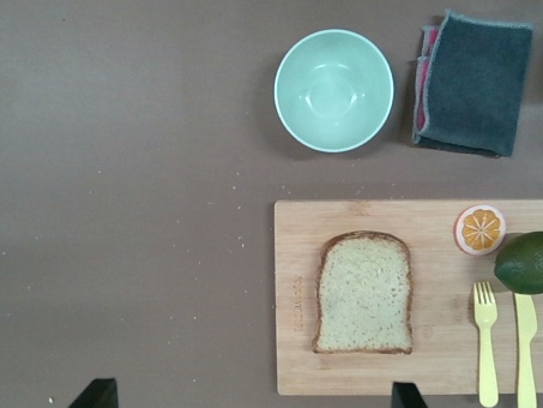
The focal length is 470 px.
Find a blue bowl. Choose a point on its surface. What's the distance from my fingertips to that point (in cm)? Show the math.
Where the fingertips would meet: pixel (258, 393), depth ~ 16.4 cm
Blue bowl: pixel (332, 93), depth ~ 50.5 cm
Forward = object depth - fingertip depth = 50.5 - 16.4 = 34.1 cm
Right of the fingertips ~ 5.8 cm
Down from the fingertips ~ -20.2 cm
Straight-line distance = sqrt(forward**2 + right**2 + down**2) = sqrt(34.1**2 + 5.8**2 + (-20.2)**2) = 40.1 cm
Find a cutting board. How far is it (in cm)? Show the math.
Pixel: (442, 363)
Edges: (419, 201), (419, 388)
Apparent size = 388 - 201 = 187 px
Actual size ~ 23.0 cm
Depth = focal length * actual size / apparent size = 470 * 23.0 / 187 = 57.8 cm
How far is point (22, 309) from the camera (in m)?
0.571
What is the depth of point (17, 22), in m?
0.513
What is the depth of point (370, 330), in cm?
53.1
